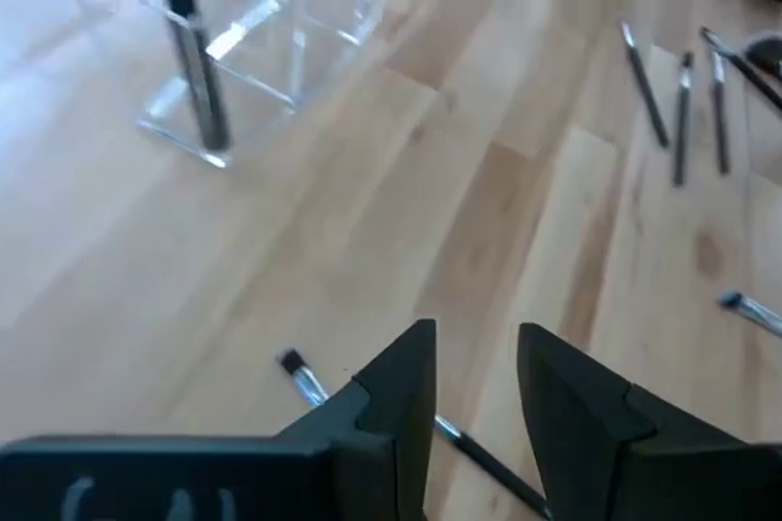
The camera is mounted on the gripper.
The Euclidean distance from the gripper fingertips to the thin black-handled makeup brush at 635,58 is 0.353 meters.
